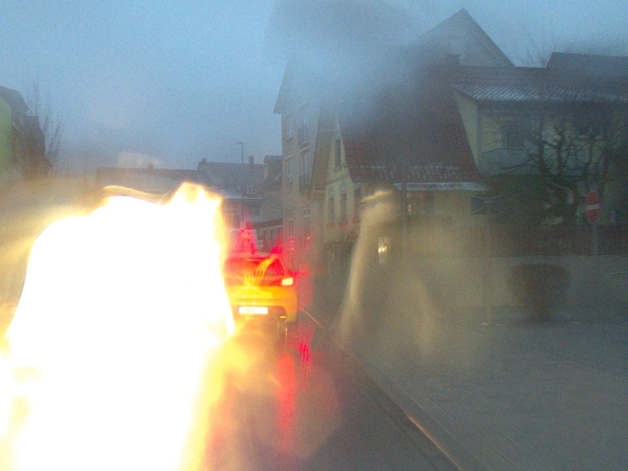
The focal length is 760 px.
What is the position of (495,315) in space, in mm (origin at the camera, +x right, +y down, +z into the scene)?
(3814, 1607, 16258)

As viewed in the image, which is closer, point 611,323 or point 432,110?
point 611,323

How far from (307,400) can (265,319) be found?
17.4ft

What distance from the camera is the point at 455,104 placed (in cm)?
3328

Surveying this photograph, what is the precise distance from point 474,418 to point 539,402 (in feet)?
3.16

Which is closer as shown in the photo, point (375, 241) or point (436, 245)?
point (436, 245)

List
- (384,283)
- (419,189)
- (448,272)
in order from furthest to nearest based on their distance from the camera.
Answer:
(419,189) > (384,283) > (448,272)

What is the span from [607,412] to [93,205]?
59.1 m

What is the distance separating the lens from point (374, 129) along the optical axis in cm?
3157

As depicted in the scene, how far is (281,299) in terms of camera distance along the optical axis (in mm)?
13079

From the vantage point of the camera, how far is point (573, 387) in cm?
795

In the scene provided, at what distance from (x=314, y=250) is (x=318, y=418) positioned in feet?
124

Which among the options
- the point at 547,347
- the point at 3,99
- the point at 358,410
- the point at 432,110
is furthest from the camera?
the point at 3,99

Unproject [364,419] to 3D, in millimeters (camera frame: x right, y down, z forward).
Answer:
(455, 1599, 6943)

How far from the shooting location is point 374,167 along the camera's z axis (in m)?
30.1

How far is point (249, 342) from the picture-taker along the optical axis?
12.8 meters

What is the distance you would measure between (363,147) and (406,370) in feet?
72.2

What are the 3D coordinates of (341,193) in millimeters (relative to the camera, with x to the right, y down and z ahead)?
(1244, -1785, 34204)

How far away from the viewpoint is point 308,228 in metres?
46.2

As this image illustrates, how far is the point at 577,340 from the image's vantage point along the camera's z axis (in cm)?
1148

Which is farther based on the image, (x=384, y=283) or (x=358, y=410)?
(x=384, y=283)

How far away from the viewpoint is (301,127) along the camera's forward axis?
47.2 m

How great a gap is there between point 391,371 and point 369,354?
167 cm
